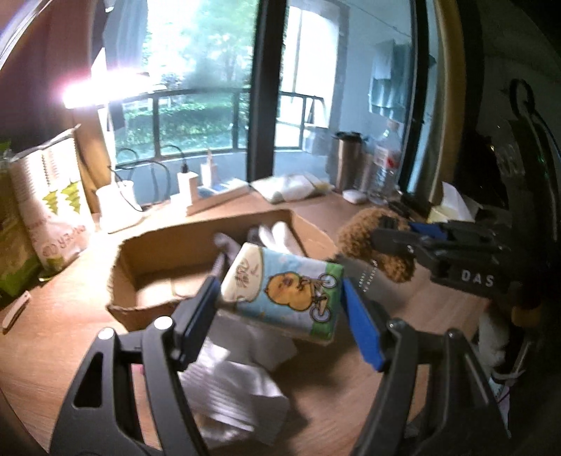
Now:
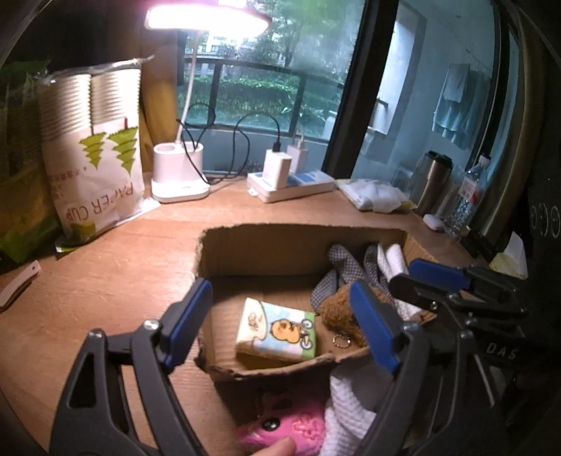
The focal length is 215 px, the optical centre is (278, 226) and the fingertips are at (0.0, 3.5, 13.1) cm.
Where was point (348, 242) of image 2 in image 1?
[232, 229]
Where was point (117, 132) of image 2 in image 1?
[66, 187]
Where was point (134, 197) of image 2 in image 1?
[87, 232]
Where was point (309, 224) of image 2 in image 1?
[193, 222]
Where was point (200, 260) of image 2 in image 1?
[118, 260]
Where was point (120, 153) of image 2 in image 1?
[71, 202]
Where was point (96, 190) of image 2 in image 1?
[59, 231]
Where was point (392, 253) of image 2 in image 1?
[276, 229]
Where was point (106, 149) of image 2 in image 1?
[60, 200]
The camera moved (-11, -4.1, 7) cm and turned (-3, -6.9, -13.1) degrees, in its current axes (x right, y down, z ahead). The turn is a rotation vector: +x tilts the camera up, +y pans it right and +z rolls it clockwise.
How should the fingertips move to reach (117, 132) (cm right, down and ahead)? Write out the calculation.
Same point in image 1: (66, 187)
Lens distortion: too large to triangulate
Depth by eye ~ 18.4 cm
Right of the camera ~ -19.1 cm
Down from the camera ~ -11.2 cm
From the fingertips = (right, down, depth) - fingertips = (-19.1, -11.2, 18.4) - (0.0, 3.5, 13.1) = (-19.1, -14.7, 5.3) cm
Between the fingers? no
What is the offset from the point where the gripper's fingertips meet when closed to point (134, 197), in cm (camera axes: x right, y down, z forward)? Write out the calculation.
Same point in image 1: (87, 232)
Lens distortion: too large to triangulate
Depth by eye ~ 25.2 cm
Right of the camera ~ -20.3 cm
Down from the camera ~ -4.0 cm
From the fingertips = (right, down, depth) - fingertips = (-20.3, -4.0, 25.2) - (0.0, 3.5, 13.1) = (-20.3, -7.5, 12.1) cm
Between the fingers? no
